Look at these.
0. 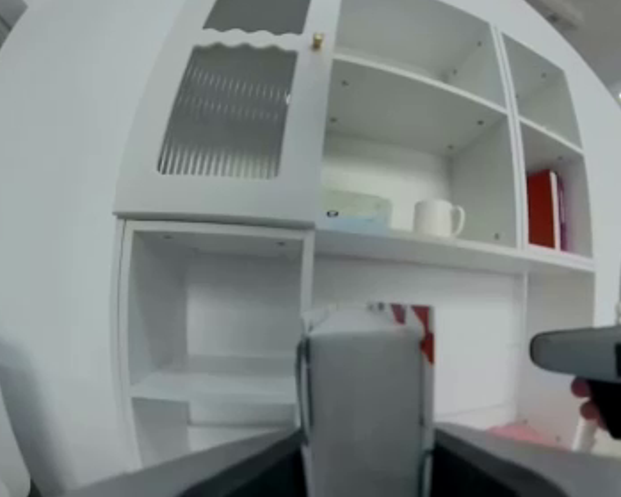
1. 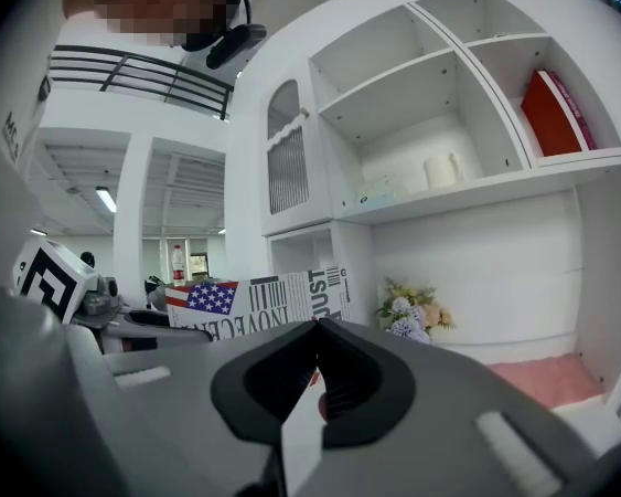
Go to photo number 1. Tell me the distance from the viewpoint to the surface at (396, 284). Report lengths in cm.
55.2
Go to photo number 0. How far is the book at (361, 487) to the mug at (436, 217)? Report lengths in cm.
54.0
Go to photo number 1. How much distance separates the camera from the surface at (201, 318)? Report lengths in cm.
15.3
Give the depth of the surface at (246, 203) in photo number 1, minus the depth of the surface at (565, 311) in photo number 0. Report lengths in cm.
70.9
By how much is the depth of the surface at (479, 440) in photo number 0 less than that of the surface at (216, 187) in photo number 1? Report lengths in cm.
264.2
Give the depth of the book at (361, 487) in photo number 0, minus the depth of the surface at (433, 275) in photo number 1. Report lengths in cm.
-40.8
